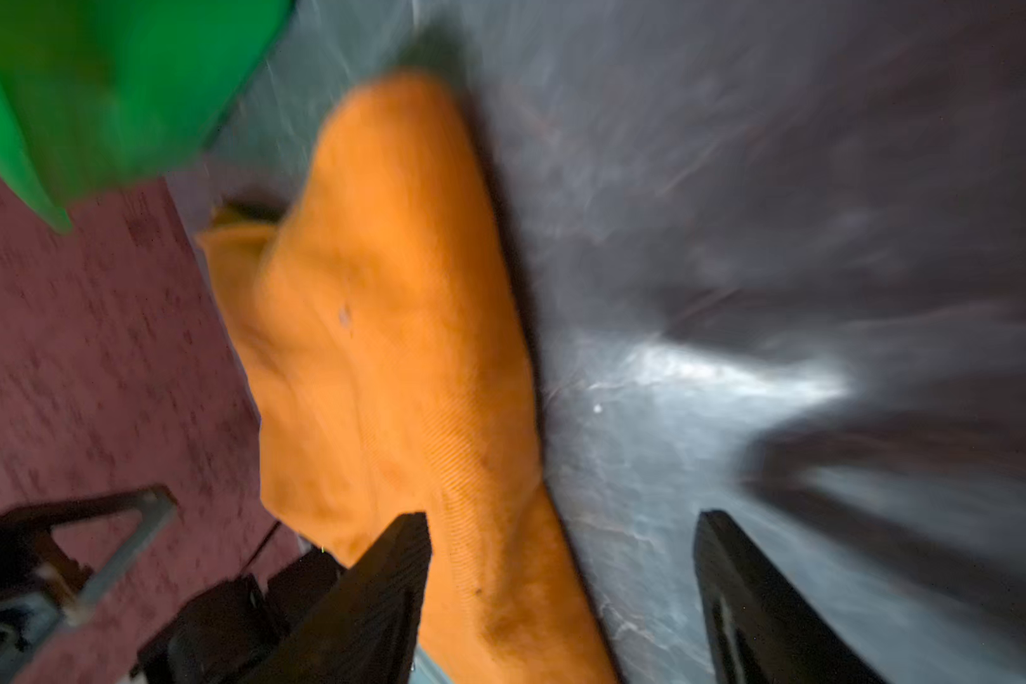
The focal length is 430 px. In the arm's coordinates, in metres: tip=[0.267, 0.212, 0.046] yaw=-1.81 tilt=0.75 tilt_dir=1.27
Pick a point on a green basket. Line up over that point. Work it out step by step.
Green basket: at (116, 24)
Spot straight below the gripper: (650, 448)
Gap right in the image ≈ -0.167 m
Gap up in the image ≈ 0.104 m
Image right, in the arm's axes = (cos(yaw), sin(yaw)) = (cos(-1.81), sin(-1.81)) = (-0.237, -0.972)
Image up, in the arm's axes = (-sin(yaw), cos(yaw)) = (0.972, -0.237)
Move = gap right · image right + gap up · image up = -0.167 · (-0.237, -0.972) + 0.104 · (0.972, -0.237) = (0.141, 0.138) m
Target = tip + move = (0.267, 0.212) + (0.141, 0.138) = (0.408, 0.350) m
Distance to move = √(0.141² + 0.138²) = 0.197 m
Lined up before the move (within 0.02 m)? 0.197 ≥ 0.02, so no
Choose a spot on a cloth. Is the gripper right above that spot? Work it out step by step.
Cloth: at (366, 301)
Spot straight below the gripper: (650, 448)
Gap right in the image ≈ -0.092 m
Gap up in the image ≈ 0.026 m
Image right, in the arm's axes = (cos(yaw), sin(yaw)) = (cos(-1.81), sin(-1.81)) = (-0.237, -0.972)
Image up, in the arm's axes = (-sin(yaw), cos(yaw)) = (0.972, -0.237)
Move = gap right · image right + gap up · image up = -0.092 · (-0.237, -0.972) + 0.026 · (0.972, -0.237) = (0.047, 0.083) m
Target = tip + move = (0.267, 0.212) + (0.047, 0.083) = (0.314, 0.295) m
Distance to move = √(0.047² + 0.083²) = 0.095 m
Lined up (within 0.02 m)? 0.095 ≥ 0.02, so no
